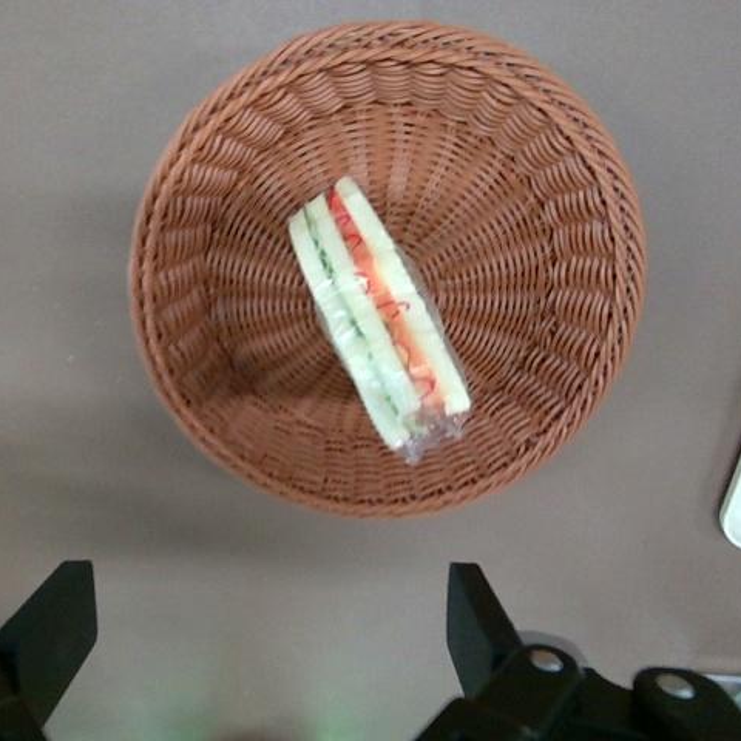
Question: Hooking the basket at (517, 203) and towing it rightward across the picture would take it which way, toward the centre or away from the centre?
Answer: away from the centre

Question: In a per-half count of items, which half's total, left or right, does the basket at (517, 203) add to?
Answer: right

